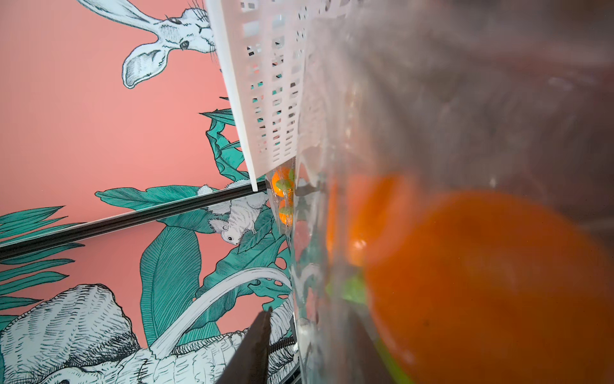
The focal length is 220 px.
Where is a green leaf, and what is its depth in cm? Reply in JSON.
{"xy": [171, 256], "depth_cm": 73.7}
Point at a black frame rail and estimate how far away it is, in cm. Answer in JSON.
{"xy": [94, 228], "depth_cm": 73.2}
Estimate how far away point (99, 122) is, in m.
0.439
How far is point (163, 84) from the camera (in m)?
0.409
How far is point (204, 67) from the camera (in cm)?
40.4
